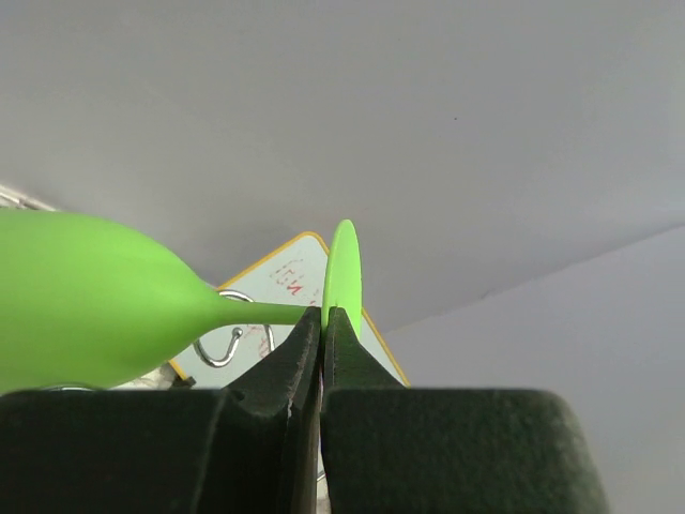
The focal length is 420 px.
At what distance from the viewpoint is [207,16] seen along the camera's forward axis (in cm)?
37.5

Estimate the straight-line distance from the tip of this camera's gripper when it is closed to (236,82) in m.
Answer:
0.37

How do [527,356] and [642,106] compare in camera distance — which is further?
[527,356]

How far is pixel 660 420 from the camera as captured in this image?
0.79 metres

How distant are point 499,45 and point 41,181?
21.79 inches

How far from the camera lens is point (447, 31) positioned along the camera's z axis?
16.39 inches

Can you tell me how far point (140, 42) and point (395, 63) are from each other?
249mm

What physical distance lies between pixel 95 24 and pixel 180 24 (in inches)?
2.83

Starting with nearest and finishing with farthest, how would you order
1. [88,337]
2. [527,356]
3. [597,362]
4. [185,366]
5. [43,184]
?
[88,337], [43,184], [185,366], [597,362], [527,356]

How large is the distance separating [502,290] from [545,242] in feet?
0.68

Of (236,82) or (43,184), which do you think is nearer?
(236,82)

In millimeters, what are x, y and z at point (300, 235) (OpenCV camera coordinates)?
(-70, -41, 638)

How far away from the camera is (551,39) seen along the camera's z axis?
0.44 meters

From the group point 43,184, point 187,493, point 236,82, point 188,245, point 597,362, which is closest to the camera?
point 187,493

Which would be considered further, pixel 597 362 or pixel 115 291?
pixel 597 362

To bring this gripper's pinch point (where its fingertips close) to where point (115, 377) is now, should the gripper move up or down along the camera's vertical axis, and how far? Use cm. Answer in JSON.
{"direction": "down", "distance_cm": 2.5}

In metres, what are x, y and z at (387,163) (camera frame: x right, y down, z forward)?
(0.057, -0.134, 0.570)

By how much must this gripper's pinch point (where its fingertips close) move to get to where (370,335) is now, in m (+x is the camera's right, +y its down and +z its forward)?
(0.048, 0.102, 0.545)

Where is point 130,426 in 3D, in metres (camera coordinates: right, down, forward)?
(-0.017, 0.013, 0.032)

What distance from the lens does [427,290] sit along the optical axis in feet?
3.12

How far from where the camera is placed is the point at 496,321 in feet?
3.34

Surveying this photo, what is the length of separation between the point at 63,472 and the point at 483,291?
104.2 cm

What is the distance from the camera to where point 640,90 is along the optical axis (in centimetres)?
51.5

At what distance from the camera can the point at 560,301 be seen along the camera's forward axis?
95.8 cm

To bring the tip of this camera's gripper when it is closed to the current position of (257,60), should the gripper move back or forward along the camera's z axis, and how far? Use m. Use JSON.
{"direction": "forward", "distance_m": 0.269}

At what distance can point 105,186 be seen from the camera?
1.747 ft

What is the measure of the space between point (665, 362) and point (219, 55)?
945mm
